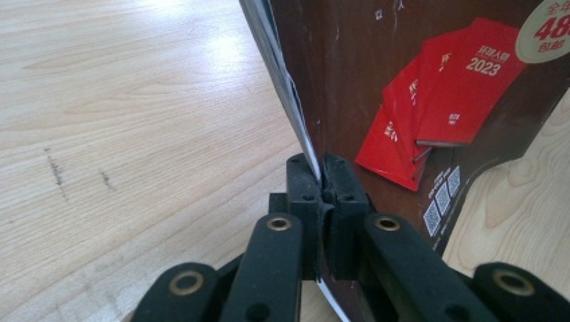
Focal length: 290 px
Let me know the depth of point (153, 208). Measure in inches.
Approx. 6.6 inches.
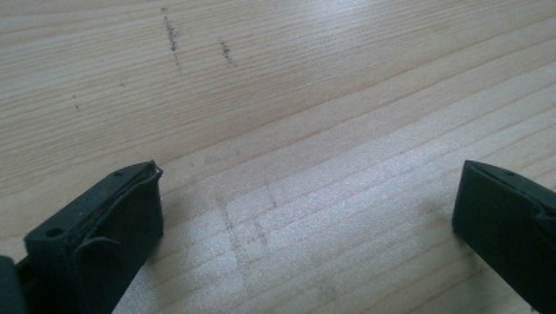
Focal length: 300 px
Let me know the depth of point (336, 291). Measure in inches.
Approx. 3.6 inches.
